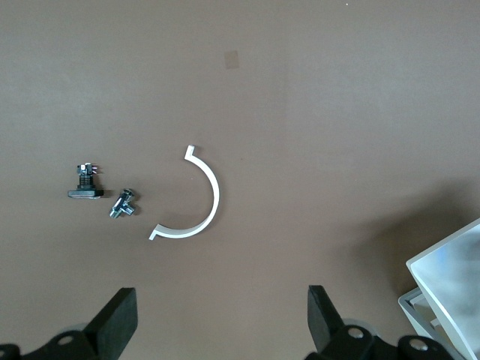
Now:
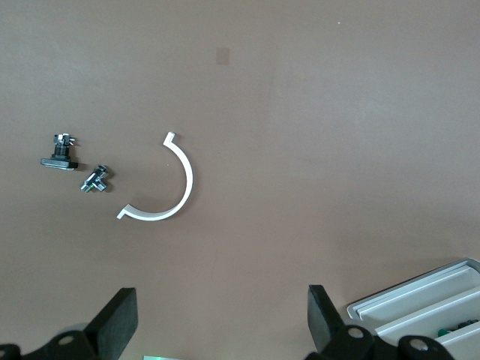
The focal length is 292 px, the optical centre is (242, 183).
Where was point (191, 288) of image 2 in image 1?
[233, 300]
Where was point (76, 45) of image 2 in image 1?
[85, 74]
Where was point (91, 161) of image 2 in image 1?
[115, 186]
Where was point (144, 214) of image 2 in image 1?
[175, 232]
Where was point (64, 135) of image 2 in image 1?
[86, 164]
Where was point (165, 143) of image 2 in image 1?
[186, 157]
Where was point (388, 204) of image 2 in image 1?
[427, 185]
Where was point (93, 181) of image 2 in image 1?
[120, 206]
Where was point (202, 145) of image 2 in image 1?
[224, 153]
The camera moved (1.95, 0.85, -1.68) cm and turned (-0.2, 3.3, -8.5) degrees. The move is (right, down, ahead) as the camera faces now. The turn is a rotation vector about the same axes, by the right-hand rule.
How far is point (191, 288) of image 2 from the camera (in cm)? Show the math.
In image 1: (233, 300)
Lens distortion: small
Without the rotation = (233, 300) rotated by (0.2, -3.3, 8.5) degrees = (199, 296)
Disparity in x = 199 − 191 = 8 px, too small to triangulate
Depth ≈ 60.9 cm
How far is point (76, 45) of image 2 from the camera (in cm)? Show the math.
In image 1: (85, 74)
Lens distortion: small
Without the rotation = (85, 74) rotated by (0.2, -3.3, 8.5) degrees = (81, 45)
Disparity in x = 81 − 76 = 5 px, too small to triangulate
Depth ≈ 51.8 cm
